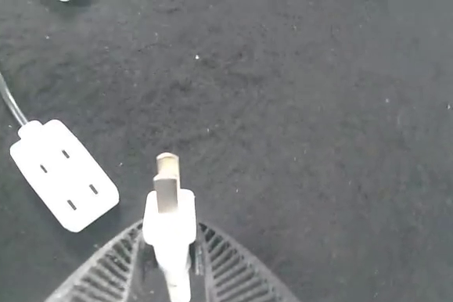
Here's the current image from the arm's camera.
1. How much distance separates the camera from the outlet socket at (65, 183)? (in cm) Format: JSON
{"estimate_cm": 17.0}
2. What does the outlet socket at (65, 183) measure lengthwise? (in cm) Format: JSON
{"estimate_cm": 5.9}
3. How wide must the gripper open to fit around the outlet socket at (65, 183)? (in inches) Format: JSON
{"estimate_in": 1.2}
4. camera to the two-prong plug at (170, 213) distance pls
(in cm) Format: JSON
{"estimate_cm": 11.4}
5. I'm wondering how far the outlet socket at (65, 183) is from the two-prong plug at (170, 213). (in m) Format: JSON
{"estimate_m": 0.079}
